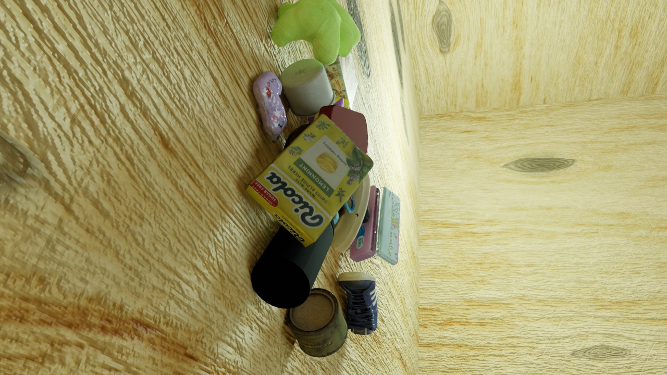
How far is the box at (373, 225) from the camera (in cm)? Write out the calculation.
Endpoints: (373, 185), (367, 259)
Actual size ≈ 18.9 cm
Apparent size = √((373 − 367)² + (259 − 185)²) = 74 px
Focal length ≈ 480 px
Depth = focal length × actual size / apparent size = 480 × 18.9 / 74 = 122.6 cm
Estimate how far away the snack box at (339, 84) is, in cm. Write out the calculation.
Endpoints: (337, 58), (350, 108)
Actual size ≈ 12.7 cm
Apparent size = √((350 − 337)² + (108 − 58)²) = 52 px
Depth = focal length × actual size / apparent size = 480 × 12.7 / 52 = 117.2 cm
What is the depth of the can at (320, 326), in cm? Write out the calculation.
Endpoints: (310, 290), (342, 346)
Actual size ≈ 10.8 cm
Apparent size = √((342 − 310)² + (346 − 290)²) = 64 px
Depth = focal length × actual size / apparent size = 480 × 10.8 / 64 = 81.0 cm
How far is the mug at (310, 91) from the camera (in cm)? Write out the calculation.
Endpoints: (295, 61), (314, 116)
Actual size ≈ 10.1 cm
Apparent size = √((314 − 295)² + (116 − 61)²) = 58 px
Depth = focal length × actual size / apparent size = 480 × 10.1 / 58 = 83.6 cm
